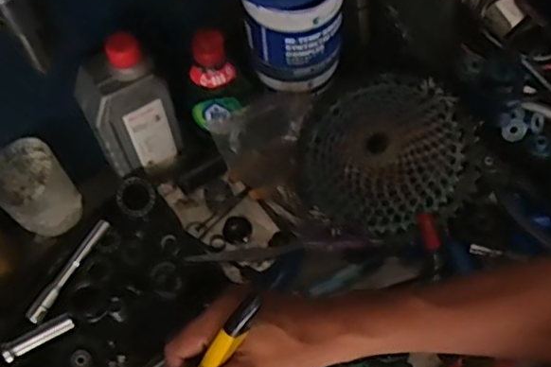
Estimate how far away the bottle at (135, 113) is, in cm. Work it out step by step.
Edge pixels: (108, 37), (173, 163)
Real size ~ 14.4 cm
Size in pixels = sqrt((173 - 108)**2 + (163 - 37)**2) = 142 px
Focal length ~ 600 px
Distance from the camera = focal length * real size / size in pixels = 600 * 14.4 / 142 = 60.8 cm
